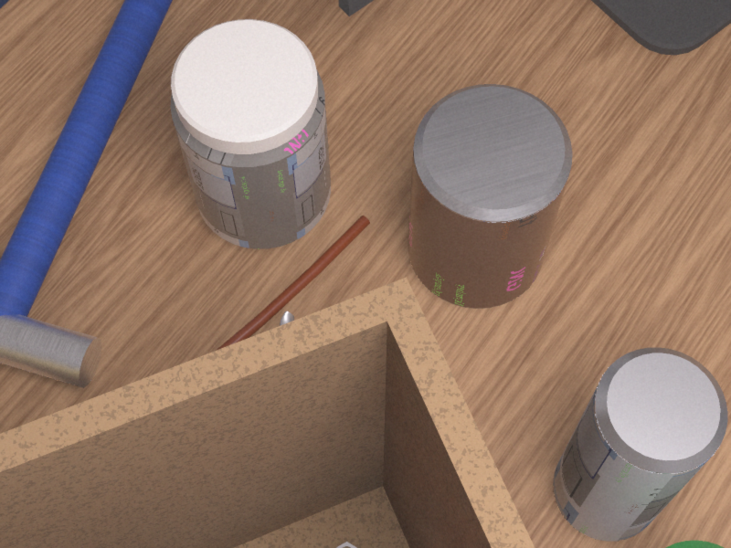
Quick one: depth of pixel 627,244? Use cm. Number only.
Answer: 65.8
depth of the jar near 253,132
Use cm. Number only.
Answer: 55.5
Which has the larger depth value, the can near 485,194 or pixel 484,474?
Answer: can near 485,194
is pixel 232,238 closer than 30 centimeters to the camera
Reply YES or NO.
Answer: NO
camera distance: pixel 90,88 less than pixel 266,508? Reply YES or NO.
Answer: NO
